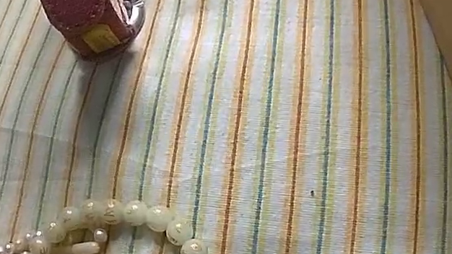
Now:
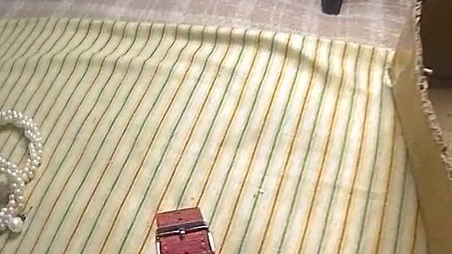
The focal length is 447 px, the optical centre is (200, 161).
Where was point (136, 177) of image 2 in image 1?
out of view
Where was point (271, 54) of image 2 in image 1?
out of view
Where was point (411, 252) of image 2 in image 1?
out of view
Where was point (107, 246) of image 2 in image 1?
[14, 2]
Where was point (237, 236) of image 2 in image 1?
out of view
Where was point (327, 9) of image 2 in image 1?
out of view
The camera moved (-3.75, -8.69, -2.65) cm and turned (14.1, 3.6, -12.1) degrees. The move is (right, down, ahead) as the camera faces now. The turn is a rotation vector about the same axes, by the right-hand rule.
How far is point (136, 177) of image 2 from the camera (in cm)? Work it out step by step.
Match in image 1: out of view, so can't triangulate
Depth ≈ 23.8 cm
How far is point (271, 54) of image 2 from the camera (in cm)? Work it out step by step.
Match in image 1: out of view, so can't triangulate
Depth ≈ 27.7 cm
